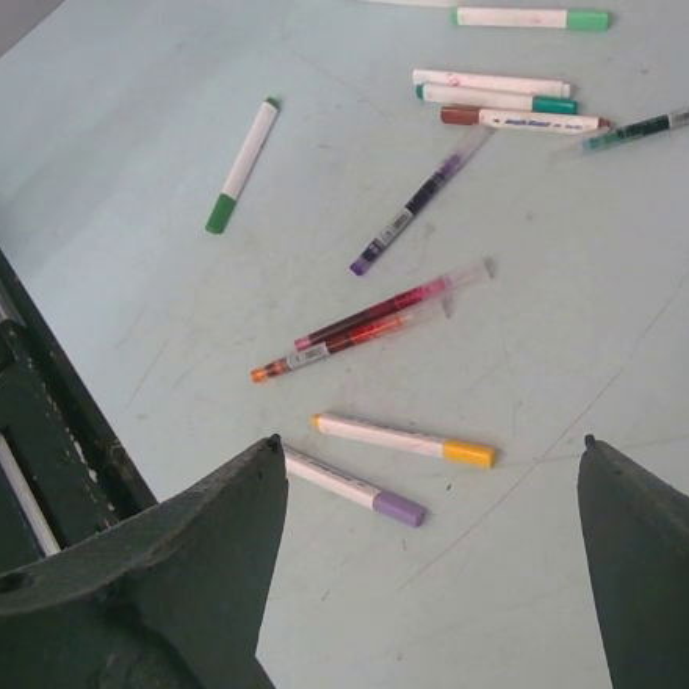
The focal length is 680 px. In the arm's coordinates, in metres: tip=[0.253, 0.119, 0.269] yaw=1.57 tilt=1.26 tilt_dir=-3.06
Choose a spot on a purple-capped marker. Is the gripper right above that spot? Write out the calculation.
Purple-capped marker: pixel (306, 468)
Spot straight below the gripper: (548, 560)
Gap right in the image ≈ -0.150 m
Gap up in the image ≈ 0.060 m
Image right, in the arm's axes = (cos(yaw), sin(yaw)) = (cos(1.57), sin(1.57)) = (0.001, 1.000)
Image up, in the arm's axes = (-sin(yaw), cos(yaw)) = (-1.000, 0.001)
Move = gap right * image right + gap up * image up = -0.150 * (0.001, 1.000) + 0.060 * (-1.000, 0.001) = (-0.060, -0.150) m
Target = tip + move = (0.253, 0.119) + (-0.060, -0.150) = (0.193, -0.031) m
Length of the move = sqrt((-0.060)^2 + (-0.150)^2) = 0.162 m
Lined up (within 0.02 m)? 0.162 >= 0.02, so no
